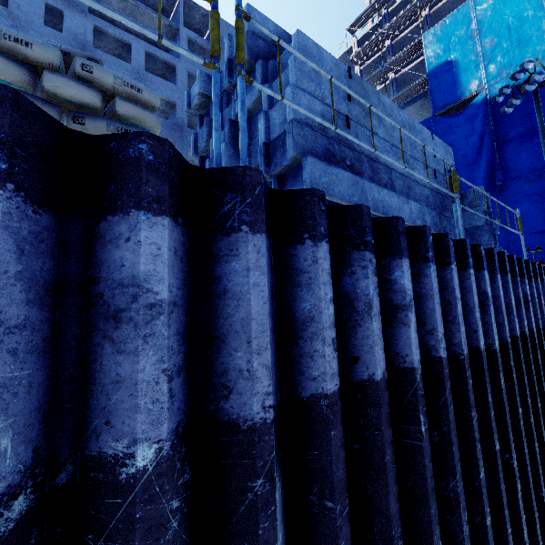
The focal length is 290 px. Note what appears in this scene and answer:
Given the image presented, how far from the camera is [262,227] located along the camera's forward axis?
1.52 meters

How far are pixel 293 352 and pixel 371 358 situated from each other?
63cm

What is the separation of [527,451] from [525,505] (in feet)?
1.98

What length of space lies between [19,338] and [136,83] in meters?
2.25

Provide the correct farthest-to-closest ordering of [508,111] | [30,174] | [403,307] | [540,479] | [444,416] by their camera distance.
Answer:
[508,111] → [540,479] → [444,416] → [403,307] → [30,174]

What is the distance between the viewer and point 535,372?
460cm

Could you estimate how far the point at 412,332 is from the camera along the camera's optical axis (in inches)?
90.6

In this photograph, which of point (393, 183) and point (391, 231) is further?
point (393, 183)

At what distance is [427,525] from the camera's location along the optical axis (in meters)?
2.09

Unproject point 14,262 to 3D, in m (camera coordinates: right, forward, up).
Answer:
(-0.81, 0.93, 0.03)

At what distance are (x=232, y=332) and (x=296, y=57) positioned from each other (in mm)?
2997

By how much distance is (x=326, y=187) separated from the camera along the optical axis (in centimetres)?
292

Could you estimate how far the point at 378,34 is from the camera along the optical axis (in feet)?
100

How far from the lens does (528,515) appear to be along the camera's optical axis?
3.47 m

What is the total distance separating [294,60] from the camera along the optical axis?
3.00 m

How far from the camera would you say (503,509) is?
293 centimetres

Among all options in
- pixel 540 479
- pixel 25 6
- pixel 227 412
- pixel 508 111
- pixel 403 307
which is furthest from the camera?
pixel 25 6

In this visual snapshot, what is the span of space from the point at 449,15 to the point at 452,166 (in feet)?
103

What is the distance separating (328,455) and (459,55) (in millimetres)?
33132

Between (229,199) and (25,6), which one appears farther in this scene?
(25,6)

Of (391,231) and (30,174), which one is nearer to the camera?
(30,174)

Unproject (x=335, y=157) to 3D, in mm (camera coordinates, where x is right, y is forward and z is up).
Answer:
(696, 3207, 1262)

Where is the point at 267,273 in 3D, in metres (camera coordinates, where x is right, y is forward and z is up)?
(-0.02, 1.53, -0.01)
